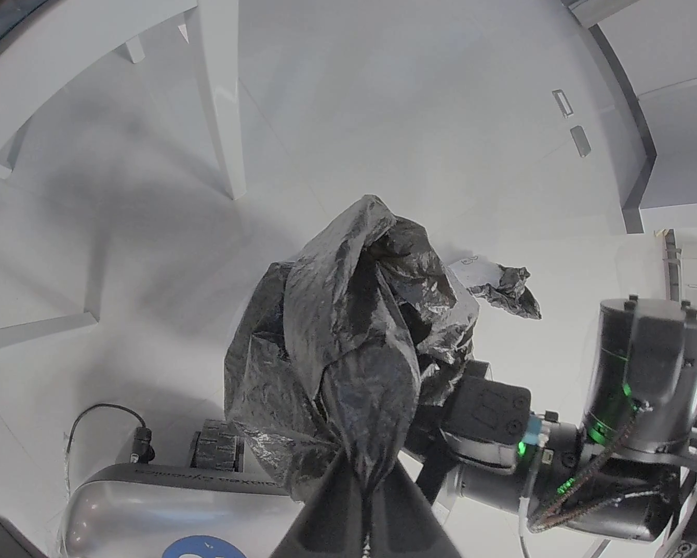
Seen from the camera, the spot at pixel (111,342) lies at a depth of 352 millimeters.
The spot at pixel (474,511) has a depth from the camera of 606 millimeters.
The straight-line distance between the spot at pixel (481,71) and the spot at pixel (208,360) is 979 millimeters.
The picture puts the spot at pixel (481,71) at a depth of 622 millimeters.
